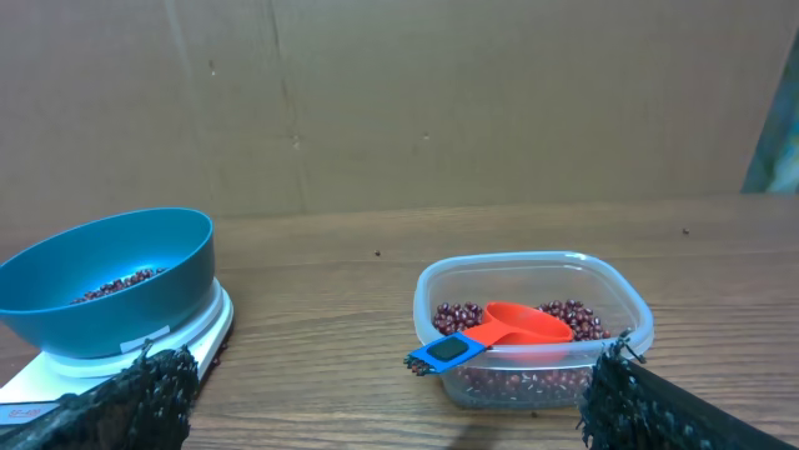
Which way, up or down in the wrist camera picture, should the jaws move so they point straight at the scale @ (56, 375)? down
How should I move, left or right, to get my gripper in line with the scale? left
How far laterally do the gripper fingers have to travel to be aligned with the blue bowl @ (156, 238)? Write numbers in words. left by twenty-five centimetres
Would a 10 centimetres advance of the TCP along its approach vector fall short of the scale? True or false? true
